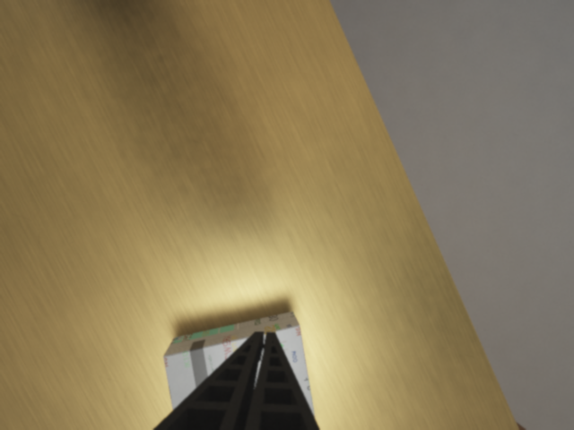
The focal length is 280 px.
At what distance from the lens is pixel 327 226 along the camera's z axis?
0.267m

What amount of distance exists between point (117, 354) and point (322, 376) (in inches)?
7.20

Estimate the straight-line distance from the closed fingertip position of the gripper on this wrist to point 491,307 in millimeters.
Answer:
765

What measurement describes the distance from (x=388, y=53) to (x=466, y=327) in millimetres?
588

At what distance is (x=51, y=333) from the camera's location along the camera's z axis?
0.760ft

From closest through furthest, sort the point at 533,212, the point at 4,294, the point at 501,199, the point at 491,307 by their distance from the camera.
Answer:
the point at 4,294 < the point at 533,212 < the point at 501,199 < the point at 491,307

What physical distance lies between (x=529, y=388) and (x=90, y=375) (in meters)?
0.942

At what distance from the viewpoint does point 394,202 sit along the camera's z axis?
0.277 metres

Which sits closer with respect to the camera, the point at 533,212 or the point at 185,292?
the point at 185,292

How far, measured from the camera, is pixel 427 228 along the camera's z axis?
0.927 feet

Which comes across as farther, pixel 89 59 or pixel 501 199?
pixel 501 199

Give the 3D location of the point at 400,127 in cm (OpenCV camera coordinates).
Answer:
(28.5, -21.9, 70.6)

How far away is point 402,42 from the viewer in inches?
22.85

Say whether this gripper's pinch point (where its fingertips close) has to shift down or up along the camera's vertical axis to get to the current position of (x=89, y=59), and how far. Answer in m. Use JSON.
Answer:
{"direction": "up", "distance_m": 0.197}

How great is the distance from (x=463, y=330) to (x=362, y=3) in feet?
2.258

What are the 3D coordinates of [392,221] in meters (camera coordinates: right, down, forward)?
(0.104, 0.007, 0.277)

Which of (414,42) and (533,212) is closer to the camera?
(533,212)

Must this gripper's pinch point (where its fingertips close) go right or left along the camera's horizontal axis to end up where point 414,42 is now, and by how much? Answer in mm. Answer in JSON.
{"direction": "right", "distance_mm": 262}

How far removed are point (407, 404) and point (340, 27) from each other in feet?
1.227

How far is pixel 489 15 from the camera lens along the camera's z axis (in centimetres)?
41.1

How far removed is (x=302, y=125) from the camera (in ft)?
0.865

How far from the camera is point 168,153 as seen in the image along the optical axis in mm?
246

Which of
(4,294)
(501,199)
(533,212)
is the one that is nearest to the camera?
(4,294)

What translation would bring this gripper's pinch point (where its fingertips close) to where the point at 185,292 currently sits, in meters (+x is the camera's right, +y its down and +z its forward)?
(-0.078, 0.002, 0.097)

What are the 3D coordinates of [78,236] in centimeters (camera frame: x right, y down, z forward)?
(-17.4, 1.8, 23.5)

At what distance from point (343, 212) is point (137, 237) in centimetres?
18.6

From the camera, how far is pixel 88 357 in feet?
0.773
